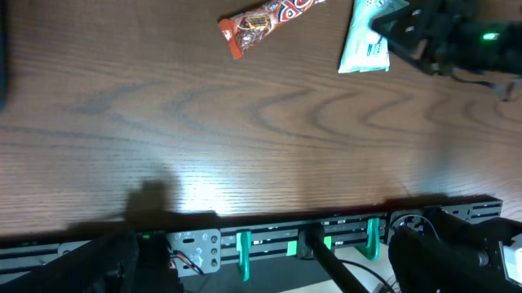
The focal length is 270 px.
In the gripper's own frame, what's the up/down move from the current aim to the red-brown snack packet @ (249, 27)? Tell me briefly. Around 6.1cm up, I think.
Q: lateral offset of the red-brown snack packet @ (249, 27) from the end effector's fingertips. Tell me briefly. It's 1.8cm to the left.
How far does the arm still need to advance before the fingertips are even with the red-brown snack packet @ (249, 27)? Tell me briefly. 31.1cm or so.
